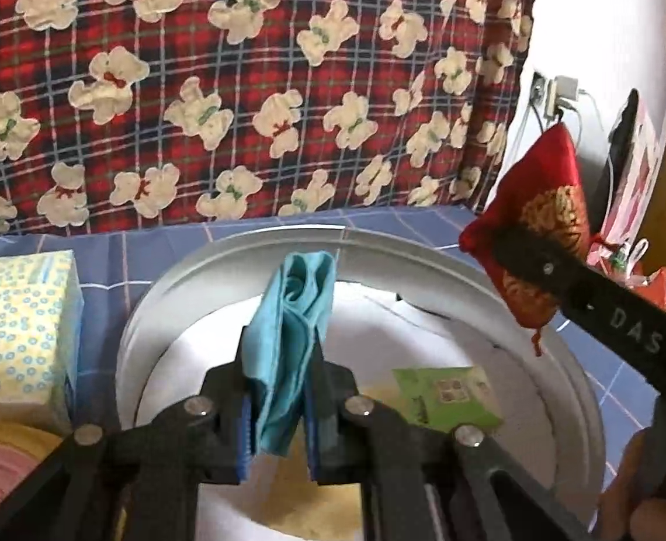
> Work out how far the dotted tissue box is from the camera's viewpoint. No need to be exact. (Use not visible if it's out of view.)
It's 12 cm away.
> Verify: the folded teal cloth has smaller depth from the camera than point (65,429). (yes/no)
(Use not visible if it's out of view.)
Yes.
